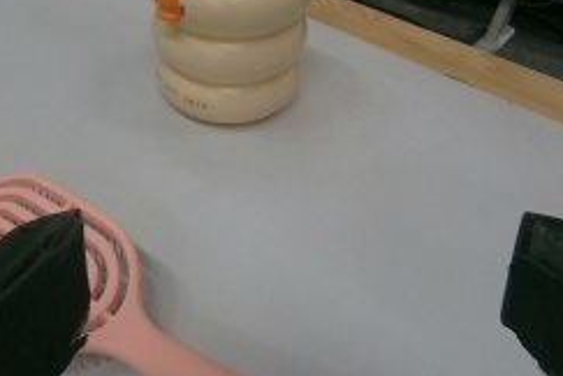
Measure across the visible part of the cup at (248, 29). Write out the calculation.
Real size ≈ 9.5 cm
Opposite edges: (154, 29), (304, 29)
Size in the image = 304 − 154 = 150 px
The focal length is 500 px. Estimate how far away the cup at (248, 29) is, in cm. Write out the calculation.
Depth = focal length × real size ÷ size in the image = 500 × 9.5 ÷ 150 = 31.7 cm
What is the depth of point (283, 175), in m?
0.320
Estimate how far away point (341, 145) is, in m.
0.342
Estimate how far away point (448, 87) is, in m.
0.392
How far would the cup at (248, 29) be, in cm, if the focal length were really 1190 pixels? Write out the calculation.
Depth = focal length × real size ÷ size in the image = 1190 × 9.5 ÷ 150 = 75.4 cm
